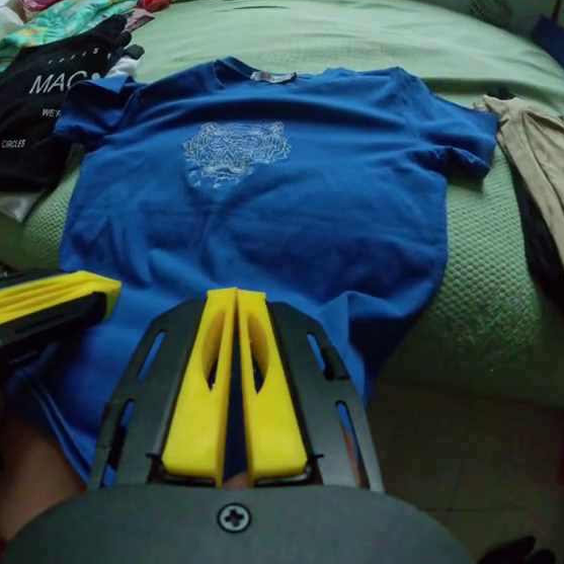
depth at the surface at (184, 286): 27.2 cm
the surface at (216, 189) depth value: 30.4 cm
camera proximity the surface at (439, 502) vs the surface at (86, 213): The surface at (86, 213)
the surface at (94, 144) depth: 36.1 cm
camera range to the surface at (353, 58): 45.1 cm
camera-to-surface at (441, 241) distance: 25.9 cm
